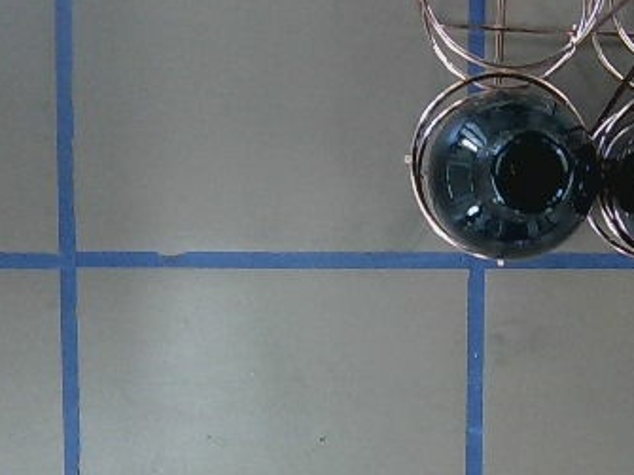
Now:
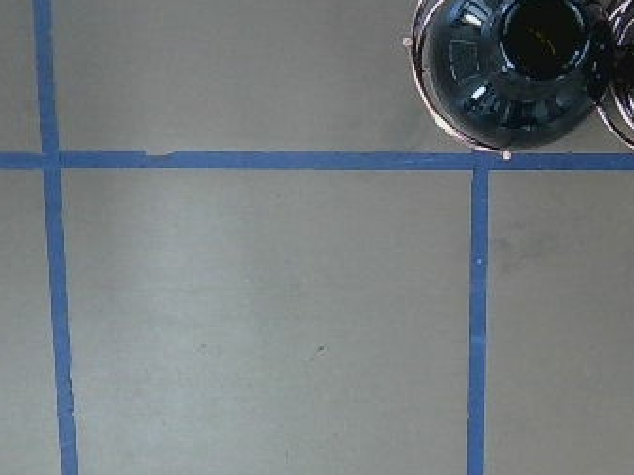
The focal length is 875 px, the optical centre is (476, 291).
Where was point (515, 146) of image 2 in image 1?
[508, 257]
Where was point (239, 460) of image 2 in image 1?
out of view
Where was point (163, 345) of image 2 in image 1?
[170, 436]
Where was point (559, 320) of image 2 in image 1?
[553, 412]
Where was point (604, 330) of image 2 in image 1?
[596, 421]
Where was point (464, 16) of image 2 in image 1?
[461, 140]
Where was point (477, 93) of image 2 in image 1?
[472, 211]
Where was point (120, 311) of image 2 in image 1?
[129, 403]
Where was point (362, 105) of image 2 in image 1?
[365, 207]
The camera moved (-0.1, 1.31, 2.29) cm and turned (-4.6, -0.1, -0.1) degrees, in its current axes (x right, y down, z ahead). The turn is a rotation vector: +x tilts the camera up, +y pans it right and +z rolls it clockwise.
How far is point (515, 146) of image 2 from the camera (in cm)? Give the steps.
Same point in image 1: (508, 257)
Lens distortion: small
Corrected for the turn = (508, 257) rotated by (4.6, 0.1, 0.1) degrees = (510, 186)
Disparity in y = 186 - 146 = 40 px
Pixels from centre = 186 - 291 = -105 px
Depth = (focal length · move down - pixels from centre · move ahead) / disparity = (875 · 1.31 - (-105) · 2.29) / 40 = (1146.25 - (-240.45)) / 40 = 1386.7 / 40 = 34.7 cm
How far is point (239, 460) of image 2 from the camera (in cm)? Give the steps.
Same point in image 1: out of view, so can't triangulate
Depth ≈ 52.4 cm
